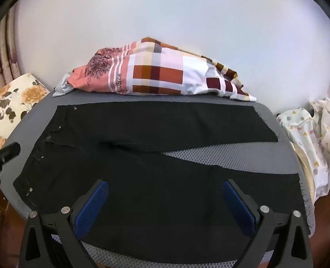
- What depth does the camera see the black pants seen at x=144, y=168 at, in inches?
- Approx. 9.8 in.
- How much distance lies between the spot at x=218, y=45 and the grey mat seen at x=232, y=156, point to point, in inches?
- Approx. 19.3 in.
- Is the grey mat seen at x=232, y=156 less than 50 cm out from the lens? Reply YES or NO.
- YES.
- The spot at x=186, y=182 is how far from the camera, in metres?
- Approx. 0.231 m.
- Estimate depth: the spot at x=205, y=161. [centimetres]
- Approx. 28.9 cm.
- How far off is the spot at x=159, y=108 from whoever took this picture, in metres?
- Approx. 0.418 m.
